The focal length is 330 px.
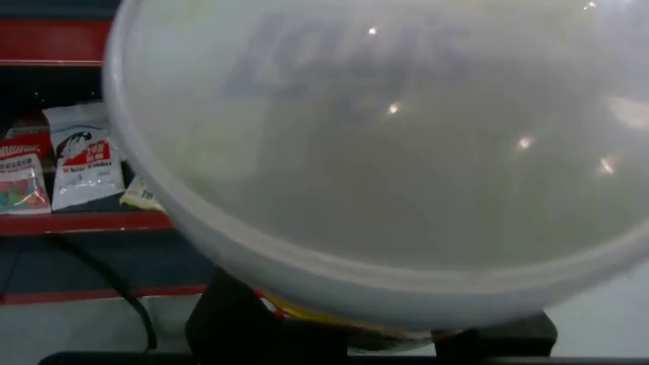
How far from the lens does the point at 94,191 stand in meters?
0.661

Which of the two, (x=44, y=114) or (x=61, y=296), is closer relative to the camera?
(x=44, y=114)

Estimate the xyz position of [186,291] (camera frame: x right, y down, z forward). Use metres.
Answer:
(-0.410, 0.324, 1.000)

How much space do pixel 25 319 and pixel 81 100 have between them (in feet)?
2.295

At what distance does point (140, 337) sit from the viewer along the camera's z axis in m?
0.971

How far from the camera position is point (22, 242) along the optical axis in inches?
39.41

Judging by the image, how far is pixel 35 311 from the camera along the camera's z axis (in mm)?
983

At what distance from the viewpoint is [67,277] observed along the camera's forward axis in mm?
975

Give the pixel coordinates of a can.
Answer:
(407, 142)

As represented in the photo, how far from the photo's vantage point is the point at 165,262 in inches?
39.71

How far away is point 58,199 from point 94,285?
440 mm

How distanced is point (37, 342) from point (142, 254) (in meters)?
0.361

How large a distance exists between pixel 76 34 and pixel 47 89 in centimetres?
59.9

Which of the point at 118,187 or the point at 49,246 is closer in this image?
the point at 118,187

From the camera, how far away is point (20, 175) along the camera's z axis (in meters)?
0.652

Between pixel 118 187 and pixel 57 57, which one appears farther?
pixel 118 187

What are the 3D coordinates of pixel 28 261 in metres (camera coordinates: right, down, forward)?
(-0.871, 0.229, 0.987)

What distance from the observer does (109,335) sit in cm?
96.8
